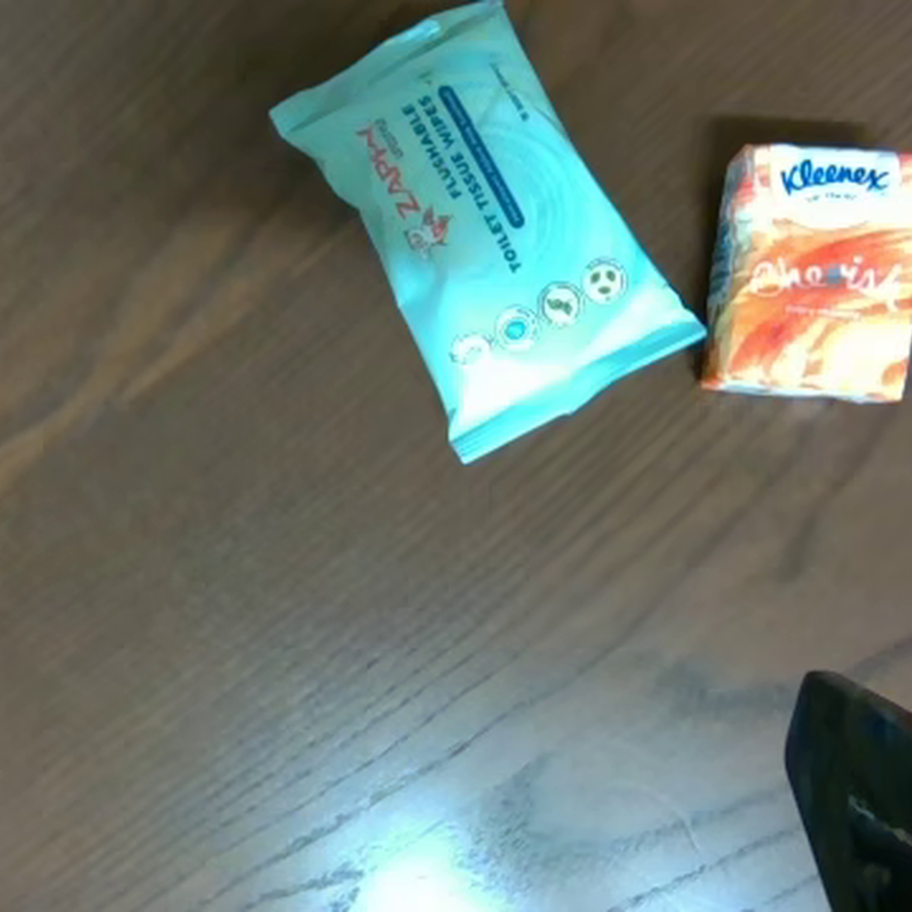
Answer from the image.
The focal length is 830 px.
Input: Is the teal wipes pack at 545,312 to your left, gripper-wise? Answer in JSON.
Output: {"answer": false}
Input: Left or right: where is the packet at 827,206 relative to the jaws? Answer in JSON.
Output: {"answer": "right"}
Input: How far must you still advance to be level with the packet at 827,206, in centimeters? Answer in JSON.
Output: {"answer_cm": 17.6}
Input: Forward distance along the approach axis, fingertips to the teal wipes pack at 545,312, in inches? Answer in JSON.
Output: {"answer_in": 6.9}
